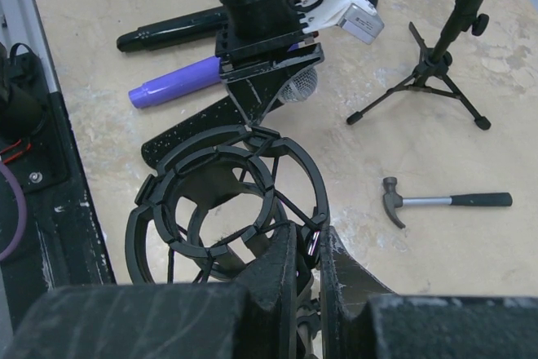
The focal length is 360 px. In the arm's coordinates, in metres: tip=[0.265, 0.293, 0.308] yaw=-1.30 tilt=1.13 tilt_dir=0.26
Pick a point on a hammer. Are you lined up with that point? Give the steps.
Hammer: at (499, 199)
Where the gripper would land if it went straight down: (302, 268)
Offset right in the image ≈ 0.249 m
Offset up in the image ≈ 0.083 m
Image right, in the arm's axes = (cos(yaw), sin(yaw)) = (cos(-1.30), sin(-1.30)) = (0.267, -0.964)
Image up, in the arm's axes = (-sin(yaw), cos(yaw)) = (0.964, 0.267)
Move = offset right * image right + offset up * image up = 0.249 * (0.267, -0.964) + 0.083 * (0.964, 0.267) = (0.146, -0.218) m
Goal = tip + move = (0.265, 0.293) + (0.146, -0.218) = (0.411, 0.075) m
Distance to move = sqrt(0.146^2 + (-0.218)^2) = 0.262 m
Lined up (within 0.02 m)? 0.262 >= 0.02, so no
